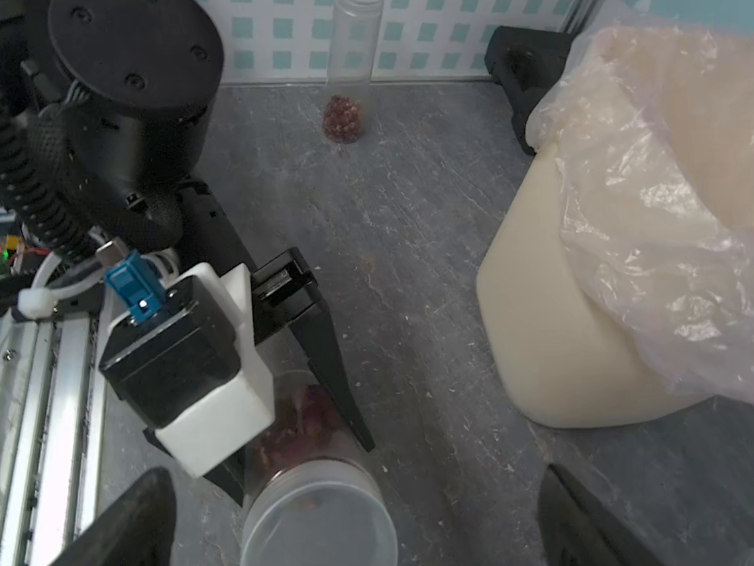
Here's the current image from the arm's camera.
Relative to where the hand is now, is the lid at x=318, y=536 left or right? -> Left
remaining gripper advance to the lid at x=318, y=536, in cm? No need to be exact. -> 3 cm
